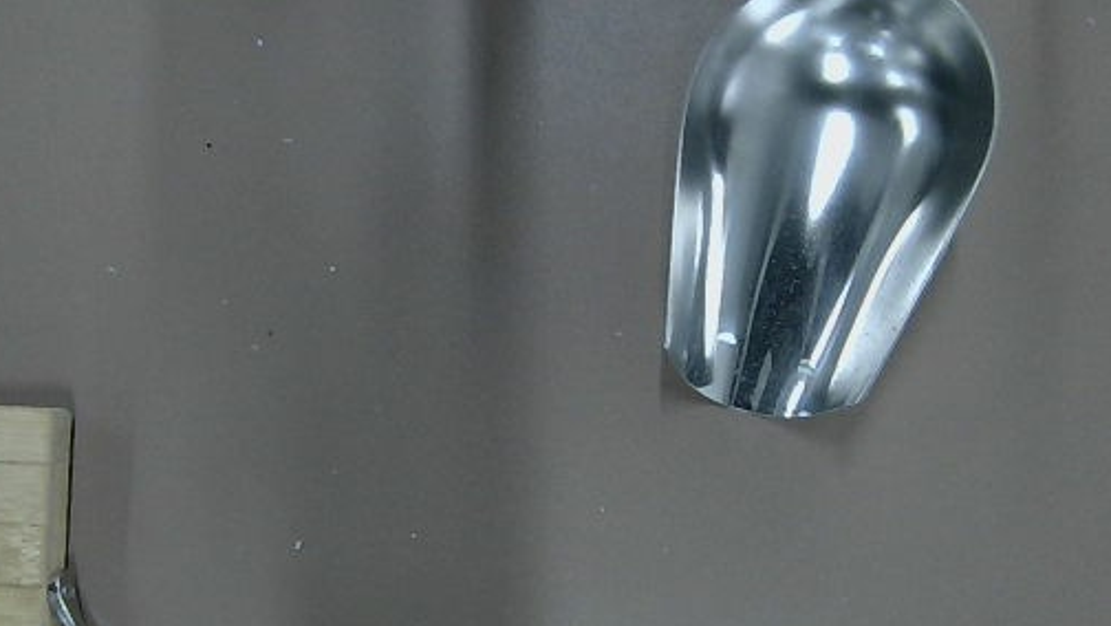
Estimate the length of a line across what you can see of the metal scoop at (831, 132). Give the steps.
Actual span ≈ 9.5 cm
Opposite edges: (686, 110), (986, 157)
Span in the image = √((986 - 686)² + (157 - 110)²) = 304 px
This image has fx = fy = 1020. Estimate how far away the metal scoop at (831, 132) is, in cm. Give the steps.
Distance = focal length · actual span / span in the image = 1020 · 9.5 / 304 = 31.9 cm
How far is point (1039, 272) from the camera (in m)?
0.355
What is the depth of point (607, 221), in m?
0.371
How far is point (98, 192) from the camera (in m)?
0.390
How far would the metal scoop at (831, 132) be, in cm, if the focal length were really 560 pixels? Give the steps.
Distance = focal length · actual span / span in the image = 560 · 9.5 / 304 = 17.5 cm
